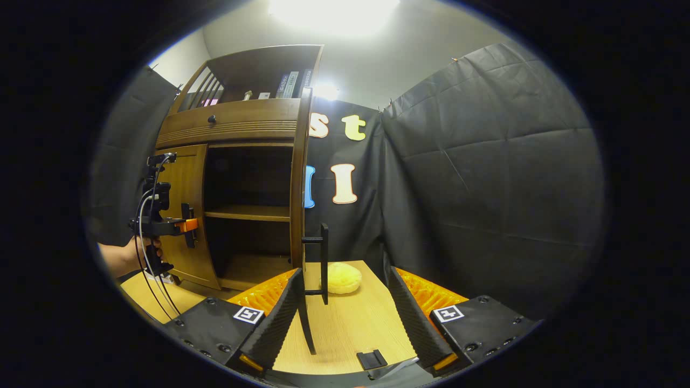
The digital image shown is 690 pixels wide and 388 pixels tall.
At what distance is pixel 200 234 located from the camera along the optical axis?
1.164ft

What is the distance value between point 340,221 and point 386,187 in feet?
1.282

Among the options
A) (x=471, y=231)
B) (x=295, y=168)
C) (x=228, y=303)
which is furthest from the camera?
(x=471, y=231)

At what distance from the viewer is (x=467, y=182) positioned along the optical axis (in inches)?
22.15

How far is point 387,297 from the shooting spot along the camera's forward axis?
50.6 cm

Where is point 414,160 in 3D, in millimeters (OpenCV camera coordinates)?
(380, -240, 894)

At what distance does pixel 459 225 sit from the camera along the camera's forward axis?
1.971 feet

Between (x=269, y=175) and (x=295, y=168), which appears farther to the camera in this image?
(x=269, y=175)

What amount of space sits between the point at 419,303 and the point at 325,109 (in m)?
1.428

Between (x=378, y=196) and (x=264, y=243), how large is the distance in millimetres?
788

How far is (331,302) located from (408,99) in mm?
1368

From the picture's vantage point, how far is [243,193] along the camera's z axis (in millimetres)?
616

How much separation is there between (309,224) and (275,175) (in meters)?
0.508

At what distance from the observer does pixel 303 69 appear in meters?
0.519

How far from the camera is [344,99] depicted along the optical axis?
1.358 metres

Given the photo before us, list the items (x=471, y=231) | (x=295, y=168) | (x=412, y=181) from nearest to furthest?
(x=295, y=168), (x=471, y=231), (x=412, y=181)

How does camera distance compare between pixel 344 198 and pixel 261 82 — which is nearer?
pixel 261 82

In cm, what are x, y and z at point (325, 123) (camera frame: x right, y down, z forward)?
(-15.3, -63.4, 118.2)

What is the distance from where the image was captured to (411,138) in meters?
0.928

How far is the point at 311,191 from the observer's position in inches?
43.24

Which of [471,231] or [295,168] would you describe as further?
[471,231]

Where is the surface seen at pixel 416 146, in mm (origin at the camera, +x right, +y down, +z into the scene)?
(396, -326, 874)

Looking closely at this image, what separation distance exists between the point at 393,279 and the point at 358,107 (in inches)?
60.07
